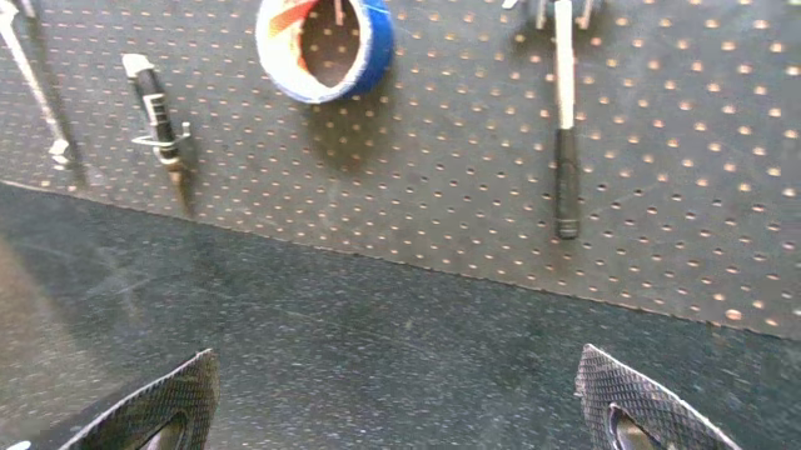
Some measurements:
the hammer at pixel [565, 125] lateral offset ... right: 11 centimetres
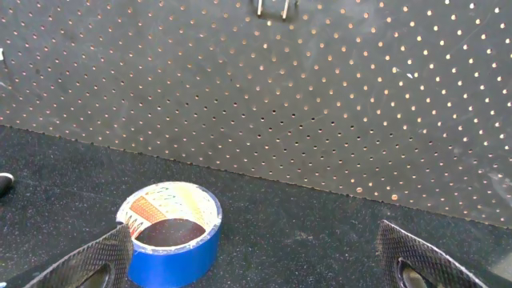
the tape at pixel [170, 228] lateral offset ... left: 9 centimetres
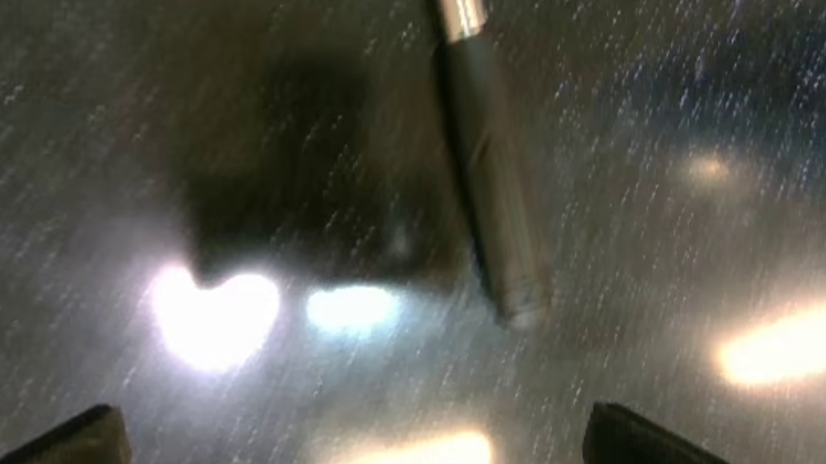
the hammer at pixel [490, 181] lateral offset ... right: 3 centimetres
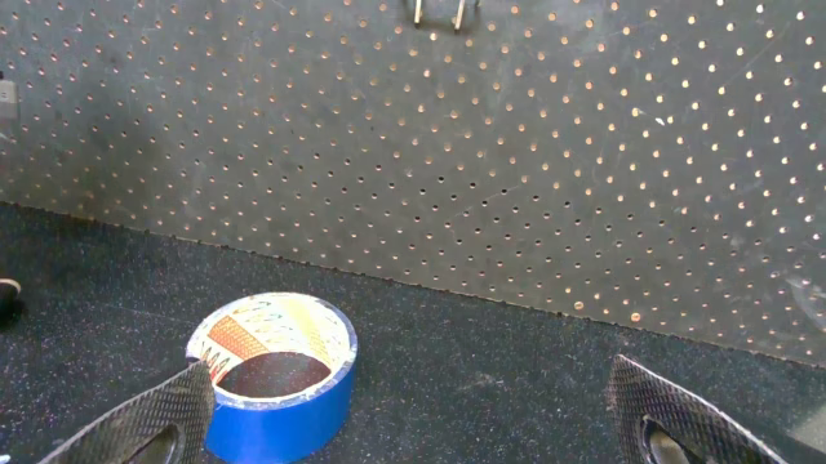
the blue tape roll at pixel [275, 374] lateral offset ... left: 9 centimetres
